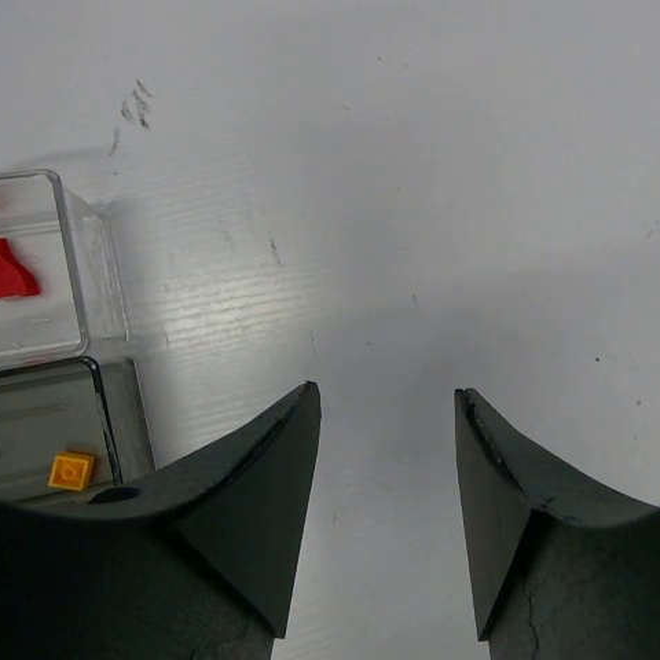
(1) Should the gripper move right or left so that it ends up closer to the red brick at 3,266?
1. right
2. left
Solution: 2.
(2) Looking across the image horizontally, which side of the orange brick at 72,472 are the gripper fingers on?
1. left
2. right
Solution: 2.
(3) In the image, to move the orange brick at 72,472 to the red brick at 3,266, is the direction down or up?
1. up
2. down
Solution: 1.
